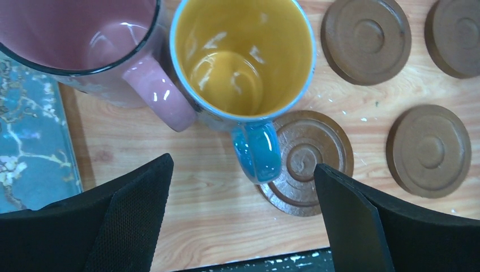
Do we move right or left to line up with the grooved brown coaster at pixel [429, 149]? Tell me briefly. I'm going with right.
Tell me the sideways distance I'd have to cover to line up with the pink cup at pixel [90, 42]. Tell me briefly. My estimate is 13.9 centimetres to the left.
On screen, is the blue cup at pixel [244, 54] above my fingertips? Yes.
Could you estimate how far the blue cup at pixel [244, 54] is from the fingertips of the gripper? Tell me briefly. Around 13.1 centimetres to the blue cup at pixel [244, 54].
